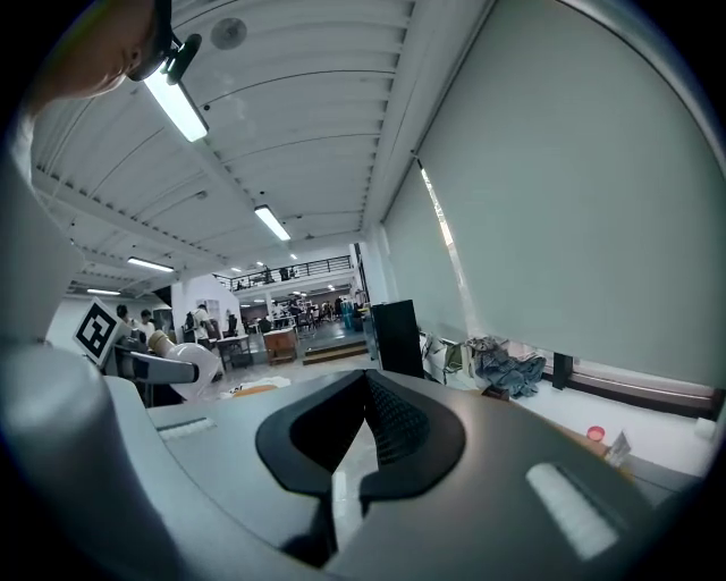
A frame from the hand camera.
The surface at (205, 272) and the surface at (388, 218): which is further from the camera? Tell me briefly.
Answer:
The surface at (205, 272).
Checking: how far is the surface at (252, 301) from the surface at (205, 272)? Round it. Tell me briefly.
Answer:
Just about 1.5m.
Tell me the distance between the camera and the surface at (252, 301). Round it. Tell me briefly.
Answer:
Approximately 4.5m.
